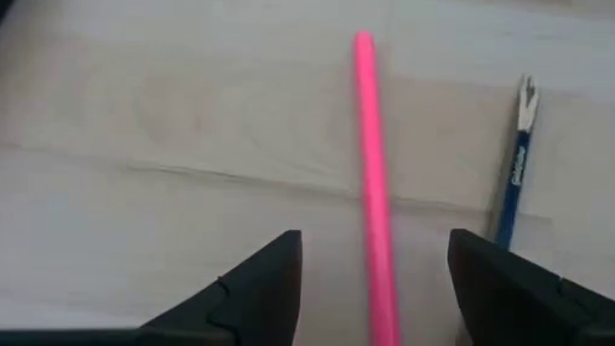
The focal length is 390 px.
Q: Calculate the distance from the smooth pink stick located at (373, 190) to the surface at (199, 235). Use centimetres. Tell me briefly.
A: Straight line: 5.8cm.
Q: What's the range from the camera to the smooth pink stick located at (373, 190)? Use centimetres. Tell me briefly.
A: Approximately 13.1cm.
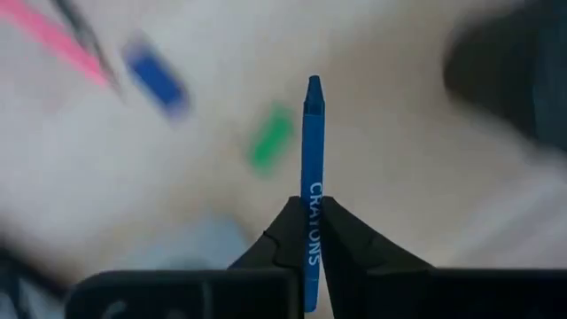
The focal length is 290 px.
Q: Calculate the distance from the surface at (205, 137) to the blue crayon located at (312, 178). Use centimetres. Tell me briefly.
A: Straight line: 14.9cm.
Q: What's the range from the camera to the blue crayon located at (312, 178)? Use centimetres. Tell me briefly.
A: Approximately 9.6cm.
